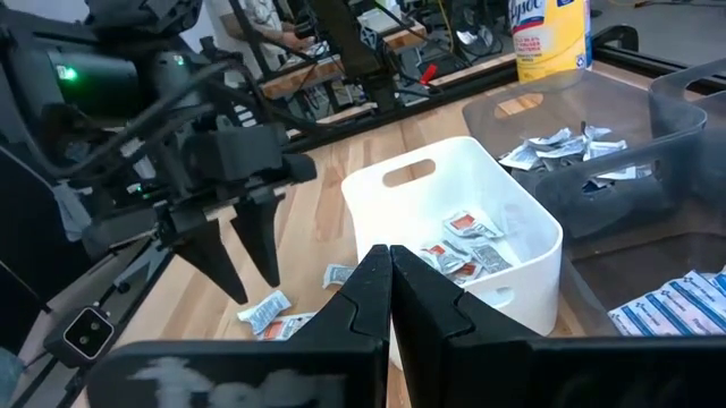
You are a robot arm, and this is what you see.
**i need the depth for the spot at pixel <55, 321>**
Approximately 2.262 m.

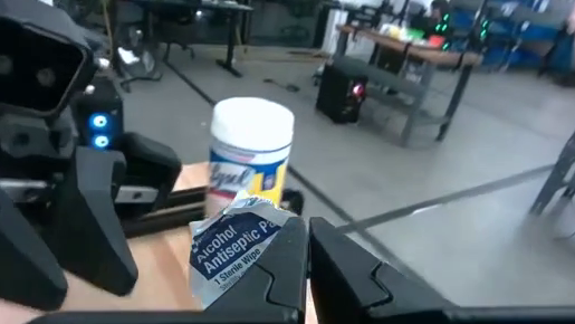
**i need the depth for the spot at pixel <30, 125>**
Approximately 0.172 m.

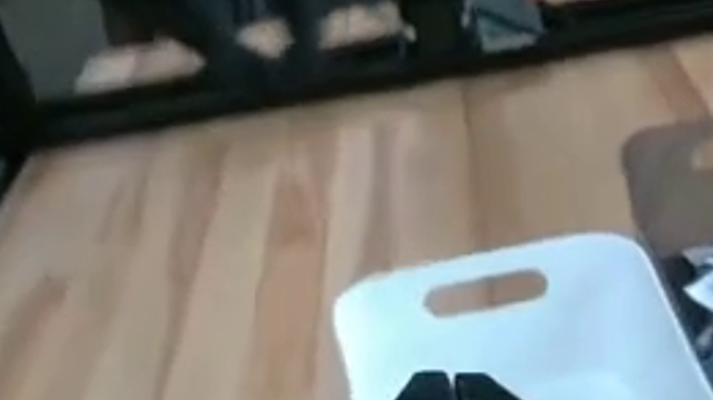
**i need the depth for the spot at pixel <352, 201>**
Approximately 0.610 m.

